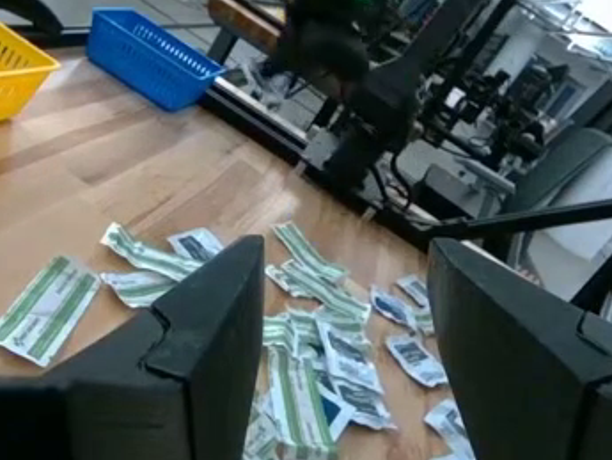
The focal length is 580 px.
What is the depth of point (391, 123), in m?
0.715
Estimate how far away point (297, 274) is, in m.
0.513
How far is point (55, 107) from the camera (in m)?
0.532
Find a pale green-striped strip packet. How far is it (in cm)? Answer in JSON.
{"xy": [32, 329], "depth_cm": 30.2}
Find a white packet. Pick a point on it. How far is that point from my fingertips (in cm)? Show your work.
Where the fingertips would meet: pixel (348, 269), depth: about 11.0 cm
White packet: pixel (419, 361), depth: about 49.6 cm
Forward = object depth - fingertip depth = 49.6 - 11.0 = 38.6 cm
Right of the fingertips: about 9.8 cm
Down from the fingertips: about 14.7 cm
Total distance = sqrt(forward^2 + right^2 + down^2) = sqrt(38.6^2 + 9.8^2 + 14.7^2) = 42.5 cm
